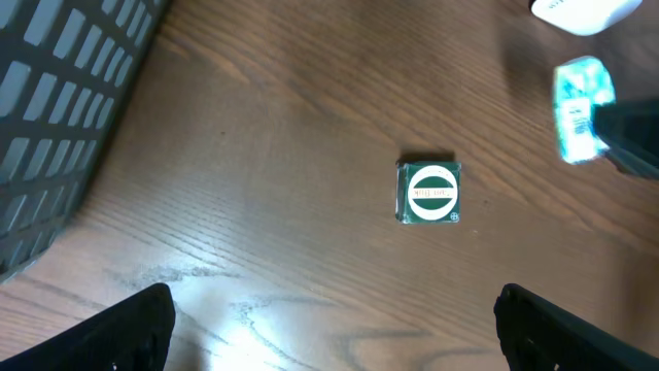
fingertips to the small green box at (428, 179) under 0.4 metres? Yep.
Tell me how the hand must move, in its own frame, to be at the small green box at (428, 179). Right: 0.100 metres / down: 0.073 metres / forward: 0.240 metres.
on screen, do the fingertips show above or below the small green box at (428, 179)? Below.
